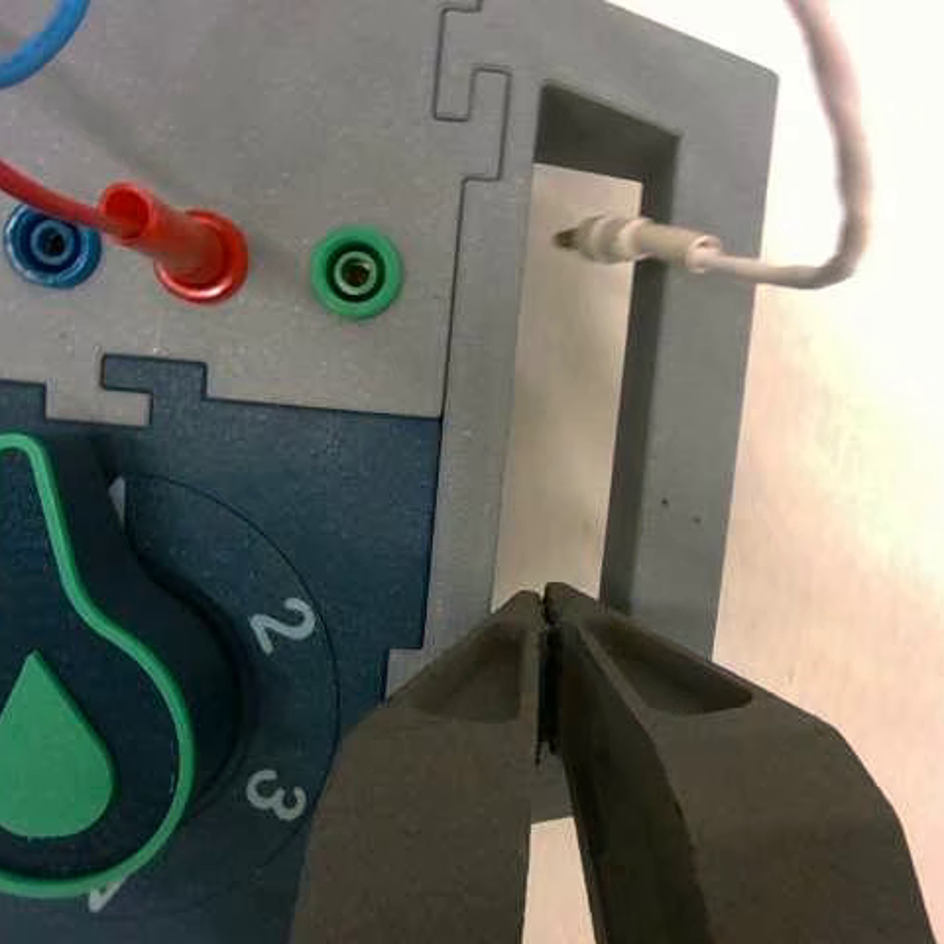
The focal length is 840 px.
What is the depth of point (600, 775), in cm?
10.6
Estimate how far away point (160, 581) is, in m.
0.123
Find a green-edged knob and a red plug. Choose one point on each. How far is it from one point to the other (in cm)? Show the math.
Green-edged knob: pixel (46, 756), depth: about 10.6 cm
Red plug: pixel (181, 244), depth: about 10.9 cm
Gap across the image: about 6.8 cm
Depth gap = 10.9 - 10.6 = 0.3 cm
Distance = sqrt(gap across the image^2 + depth gap^2) = sqrt(6.8^2 + 0.3^2) = 6.8 cm
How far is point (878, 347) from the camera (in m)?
0.214
